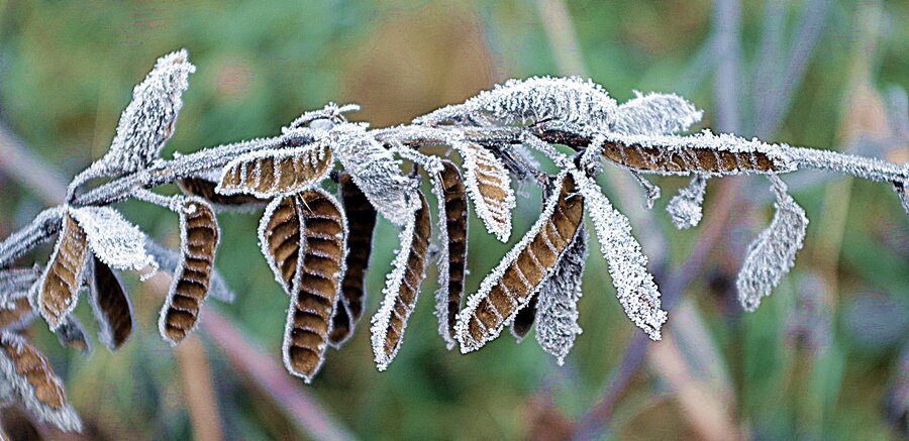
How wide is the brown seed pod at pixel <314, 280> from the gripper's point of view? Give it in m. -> 0.012 m
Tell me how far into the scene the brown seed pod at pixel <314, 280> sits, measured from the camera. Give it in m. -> 0.321 m
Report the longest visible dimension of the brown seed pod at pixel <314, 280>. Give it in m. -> 0.048 m
